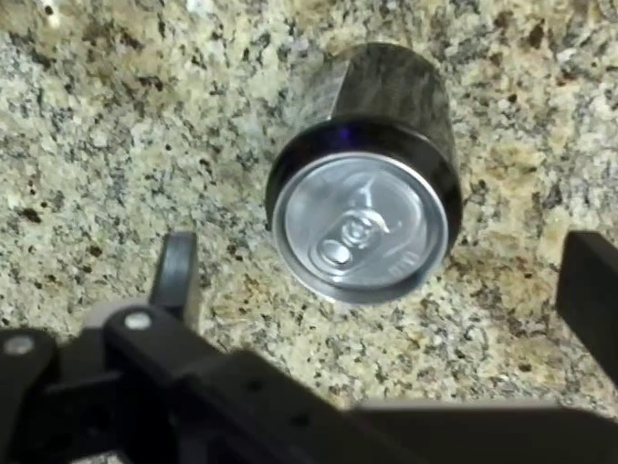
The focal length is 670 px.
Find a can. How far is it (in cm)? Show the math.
Pixel: (361, 202)
Opposite edges: (266, 187), (456, 162)
Size in the image = sqrt((456 - 266)^2 + (187 - 162)^2) = 192 px
Real size ≈ 6.0 cm
Depth = focal length * real size / size in the image = 670 * 6.0 / 192 = 20.9 cm
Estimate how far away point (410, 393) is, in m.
0.385
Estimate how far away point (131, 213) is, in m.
0.371
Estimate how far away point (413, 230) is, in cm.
20.7
